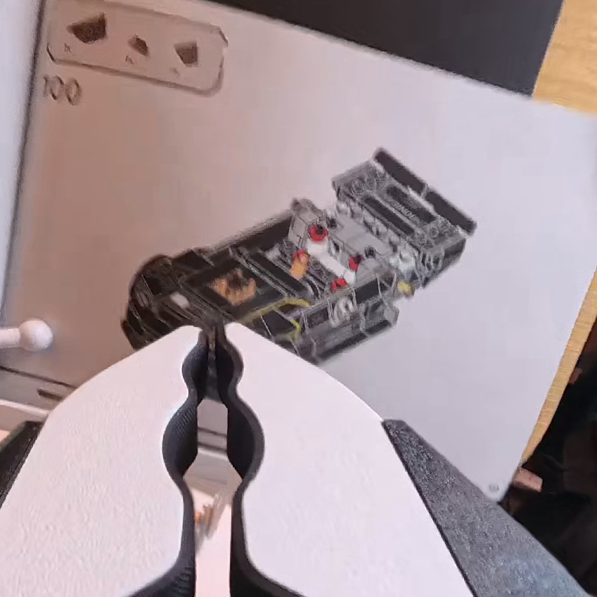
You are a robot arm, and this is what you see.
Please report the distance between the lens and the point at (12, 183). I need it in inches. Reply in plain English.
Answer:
Maybe 6.6 inches.
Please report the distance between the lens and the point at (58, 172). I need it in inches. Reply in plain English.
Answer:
Maybe 6.7 inches.
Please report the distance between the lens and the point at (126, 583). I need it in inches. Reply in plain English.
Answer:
Maybe 2.5 inches.
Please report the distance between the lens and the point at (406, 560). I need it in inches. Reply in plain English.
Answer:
Maybe 2.8 inches.
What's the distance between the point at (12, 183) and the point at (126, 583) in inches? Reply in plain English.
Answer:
They're about 5.7 inches apart.
